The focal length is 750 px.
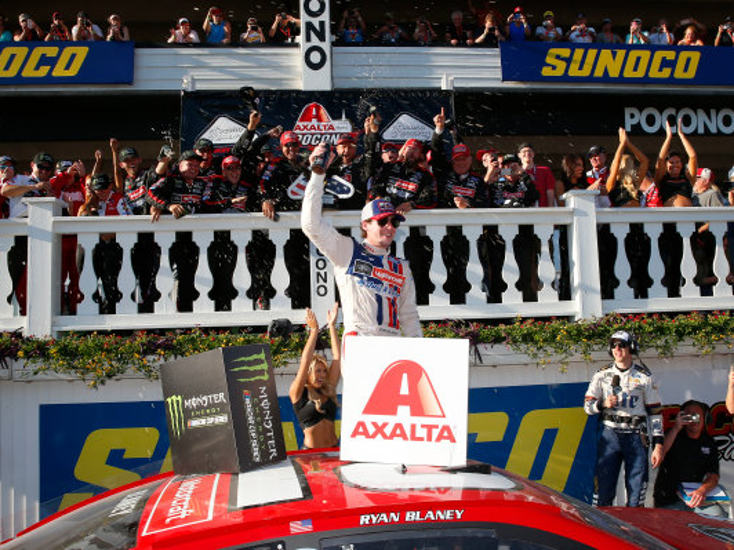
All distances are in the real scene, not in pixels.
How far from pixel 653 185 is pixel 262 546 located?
270 inches

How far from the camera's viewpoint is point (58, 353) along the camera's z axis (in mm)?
6586

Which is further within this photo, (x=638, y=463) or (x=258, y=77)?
(x=258, y=77)

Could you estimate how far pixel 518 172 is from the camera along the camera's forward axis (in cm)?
785

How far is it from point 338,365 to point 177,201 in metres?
2.60

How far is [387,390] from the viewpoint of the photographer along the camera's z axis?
338cm

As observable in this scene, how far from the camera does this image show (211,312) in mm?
6919

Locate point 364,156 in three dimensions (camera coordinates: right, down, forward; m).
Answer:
(-0.02, -1.25, 7.88)

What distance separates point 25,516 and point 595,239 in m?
5.69

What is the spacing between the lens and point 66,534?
3079 mm

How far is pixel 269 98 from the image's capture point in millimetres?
12096

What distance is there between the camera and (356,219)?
718cm

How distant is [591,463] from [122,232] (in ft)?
16.2

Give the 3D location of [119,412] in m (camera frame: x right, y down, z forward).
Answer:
(-2.19, 1.22, 6.69)

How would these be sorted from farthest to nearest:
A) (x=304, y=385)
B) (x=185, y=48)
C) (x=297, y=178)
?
(x=185, y=48) > (x=297, y=178) > (x=304, y=385)

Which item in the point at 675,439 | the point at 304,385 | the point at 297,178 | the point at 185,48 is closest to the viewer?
the point at 304,385

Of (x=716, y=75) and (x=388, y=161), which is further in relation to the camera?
(x=716, y=75)

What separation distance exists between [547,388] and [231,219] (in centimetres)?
339

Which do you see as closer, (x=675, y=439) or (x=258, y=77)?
(x=675, y=439)

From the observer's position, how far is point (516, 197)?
7789 mm

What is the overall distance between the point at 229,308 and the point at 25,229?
199cm

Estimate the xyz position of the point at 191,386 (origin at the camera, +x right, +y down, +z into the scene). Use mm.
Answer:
(-816, 519, 3495)
